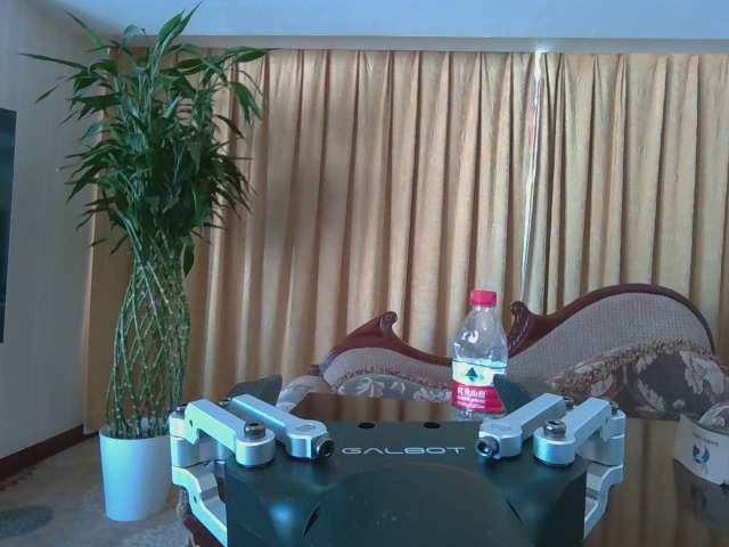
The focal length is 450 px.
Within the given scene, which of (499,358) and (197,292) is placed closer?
(499,358)

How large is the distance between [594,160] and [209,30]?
2.199 meters

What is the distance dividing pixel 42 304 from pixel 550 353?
8.270ft

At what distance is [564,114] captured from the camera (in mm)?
2500

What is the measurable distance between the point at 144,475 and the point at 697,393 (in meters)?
2.147

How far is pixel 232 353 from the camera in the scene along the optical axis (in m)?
2.625

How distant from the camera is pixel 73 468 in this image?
2264mm

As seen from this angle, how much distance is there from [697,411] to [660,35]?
5.955 ft

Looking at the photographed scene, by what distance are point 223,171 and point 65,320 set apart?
1.367 m

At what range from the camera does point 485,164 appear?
8.219 ft

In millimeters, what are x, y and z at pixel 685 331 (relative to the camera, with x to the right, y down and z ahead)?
(1303, 209, 1818)

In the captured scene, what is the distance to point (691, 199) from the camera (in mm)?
2423

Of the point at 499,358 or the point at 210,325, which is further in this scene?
the point at 210,325

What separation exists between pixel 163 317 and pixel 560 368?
1.690m

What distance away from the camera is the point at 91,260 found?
2.644 metres

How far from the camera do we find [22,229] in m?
2.185

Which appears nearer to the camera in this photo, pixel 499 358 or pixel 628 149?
pixel 499 358

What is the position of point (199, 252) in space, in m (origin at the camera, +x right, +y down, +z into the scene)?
(-0.979, -0.161, 2.632)

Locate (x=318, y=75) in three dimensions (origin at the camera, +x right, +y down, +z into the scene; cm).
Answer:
(-27.9, -118.5, 259.3)

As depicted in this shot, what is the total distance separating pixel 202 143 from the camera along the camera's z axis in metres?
1.951

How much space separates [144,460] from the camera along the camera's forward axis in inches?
72.19
